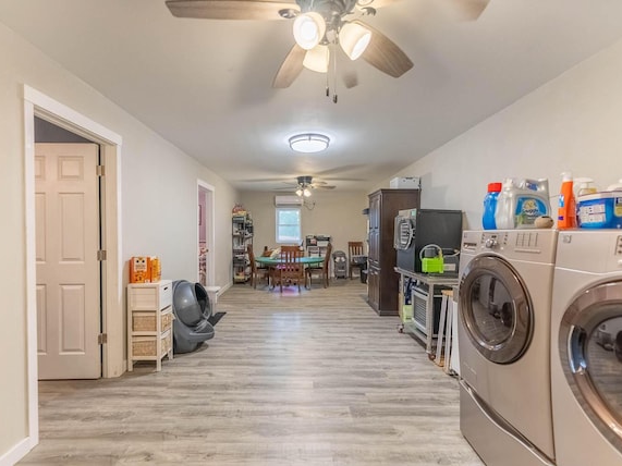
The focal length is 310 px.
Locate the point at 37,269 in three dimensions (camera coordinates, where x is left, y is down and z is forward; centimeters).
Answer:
(226, 30, 246)

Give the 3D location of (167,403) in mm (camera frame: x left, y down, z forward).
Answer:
(1052, 1242, 2199)

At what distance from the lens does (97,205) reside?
2523mm

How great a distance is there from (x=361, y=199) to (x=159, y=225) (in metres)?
6.03

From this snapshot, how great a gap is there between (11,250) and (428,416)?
2.74m

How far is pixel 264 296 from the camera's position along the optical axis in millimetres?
5793

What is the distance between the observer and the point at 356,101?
2.56 metres

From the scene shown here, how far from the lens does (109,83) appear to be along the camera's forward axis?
218 cm

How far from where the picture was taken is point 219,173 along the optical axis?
5652mm

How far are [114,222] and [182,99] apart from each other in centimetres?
118

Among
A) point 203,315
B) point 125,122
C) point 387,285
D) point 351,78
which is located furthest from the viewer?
point 387,285

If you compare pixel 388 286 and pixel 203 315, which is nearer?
pixel 203 315

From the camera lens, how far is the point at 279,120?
294 centimetres

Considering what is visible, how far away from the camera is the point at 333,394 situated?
2.34 m

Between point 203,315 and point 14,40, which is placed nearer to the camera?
point 14,40

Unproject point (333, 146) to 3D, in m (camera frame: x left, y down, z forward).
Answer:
(-0.28, -1.09, 3.86)

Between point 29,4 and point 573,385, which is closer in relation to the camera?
point 573,385

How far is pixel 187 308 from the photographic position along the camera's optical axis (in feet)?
10.8

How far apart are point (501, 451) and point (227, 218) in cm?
602

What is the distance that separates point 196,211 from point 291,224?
13.2 feet

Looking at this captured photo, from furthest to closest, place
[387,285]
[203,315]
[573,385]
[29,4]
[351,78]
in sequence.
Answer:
[387,285] > [203,315] > [351,78] > [29,4] > [573,385]

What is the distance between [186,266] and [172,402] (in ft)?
7.50

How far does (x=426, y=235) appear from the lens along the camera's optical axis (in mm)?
3585
